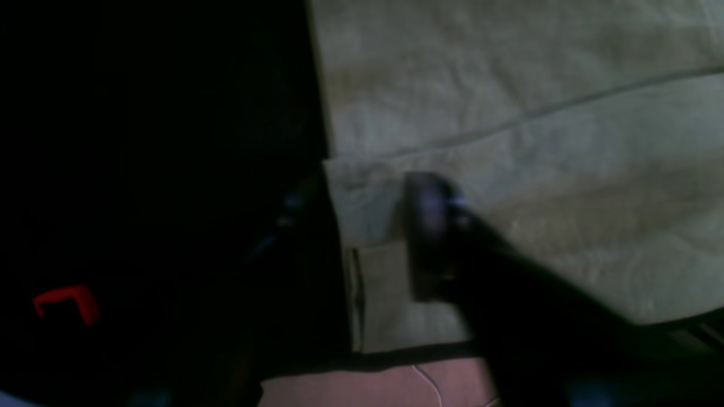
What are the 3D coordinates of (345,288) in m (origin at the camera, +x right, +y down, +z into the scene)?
(-0.010, 0.038, 0.142)

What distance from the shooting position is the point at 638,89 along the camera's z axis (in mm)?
130

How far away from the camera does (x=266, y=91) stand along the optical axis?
135mm

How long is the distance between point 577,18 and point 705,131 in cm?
7.4

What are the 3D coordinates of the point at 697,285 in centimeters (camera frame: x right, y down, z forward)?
(14.5, 3.5, 13.2)

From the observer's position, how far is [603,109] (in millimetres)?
128

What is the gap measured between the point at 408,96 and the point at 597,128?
0.077 meters

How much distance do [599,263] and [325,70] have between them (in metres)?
0.144

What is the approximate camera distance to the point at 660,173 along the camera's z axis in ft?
0.401

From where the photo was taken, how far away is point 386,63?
127mm

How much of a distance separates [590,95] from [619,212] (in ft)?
0.169

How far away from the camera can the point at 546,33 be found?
0.415 ft

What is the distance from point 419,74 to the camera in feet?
0.422

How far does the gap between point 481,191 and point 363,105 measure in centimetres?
6.0

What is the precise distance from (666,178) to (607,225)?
28 mm

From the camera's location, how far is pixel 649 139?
0.397 feet

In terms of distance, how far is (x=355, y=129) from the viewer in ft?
0.413

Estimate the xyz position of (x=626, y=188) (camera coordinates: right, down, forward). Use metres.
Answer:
(0.106, -0.007, 0.124)
